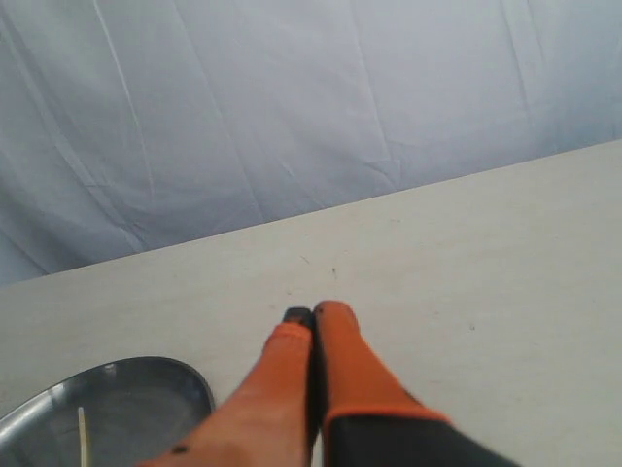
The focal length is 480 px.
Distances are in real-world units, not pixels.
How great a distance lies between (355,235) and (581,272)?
26.2 cm

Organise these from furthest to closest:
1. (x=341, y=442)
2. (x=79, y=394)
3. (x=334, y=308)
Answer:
(x=79, y=394)
(x=334, y=308)
(x=341, y=442)

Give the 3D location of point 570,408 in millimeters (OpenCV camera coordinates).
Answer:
(168, 125, 313)

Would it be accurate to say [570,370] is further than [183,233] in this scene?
No

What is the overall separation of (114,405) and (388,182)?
527 mm

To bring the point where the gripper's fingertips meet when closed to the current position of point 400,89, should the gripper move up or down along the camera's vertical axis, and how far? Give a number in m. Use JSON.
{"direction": "up", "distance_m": 0.224}

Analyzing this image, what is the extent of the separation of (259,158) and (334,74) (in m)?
0.190

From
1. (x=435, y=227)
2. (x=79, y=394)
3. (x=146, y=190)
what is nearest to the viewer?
(x=79, y=394)

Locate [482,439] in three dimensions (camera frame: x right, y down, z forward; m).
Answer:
(0.111, 0.145, 0.311)

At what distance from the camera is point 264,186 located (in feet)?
2.752

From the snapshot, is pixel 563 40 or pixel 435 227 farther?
pixel 563 40

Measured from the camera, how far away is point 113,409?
44.1cm

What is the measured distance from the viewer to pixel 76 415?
0.446 m

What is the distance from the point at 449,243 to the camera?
0.533 m

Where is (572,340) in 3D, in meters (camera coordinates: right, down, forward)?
(0.197, 0.094, 0.362)

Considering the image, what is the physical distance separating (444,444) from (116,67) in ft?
2.713

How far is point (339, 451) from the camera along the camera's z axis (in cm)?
6.2

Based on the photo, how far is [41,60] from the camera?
783 mm

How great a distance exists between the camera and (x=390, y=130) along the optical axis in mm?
762

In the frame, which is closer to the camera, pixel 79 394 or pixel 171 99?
pixel 79 394

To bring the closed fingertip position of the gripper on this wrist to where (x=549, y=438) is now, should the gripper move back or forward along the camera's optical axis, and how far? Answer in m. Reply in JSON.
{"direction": "forward", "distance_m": 0.178}

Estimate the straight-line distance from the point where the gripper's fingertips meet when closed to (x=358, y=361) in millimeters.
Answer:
35

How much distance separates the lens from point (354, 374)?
0.083m

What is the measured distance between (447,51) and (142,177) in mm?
556

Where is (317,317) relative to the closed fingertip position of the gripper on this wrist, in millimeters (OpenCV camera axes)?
(0, -11, -16)

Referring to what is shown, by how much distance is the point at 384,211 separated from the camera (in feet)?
2.147

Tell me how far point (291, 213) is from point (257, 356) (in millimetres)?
426
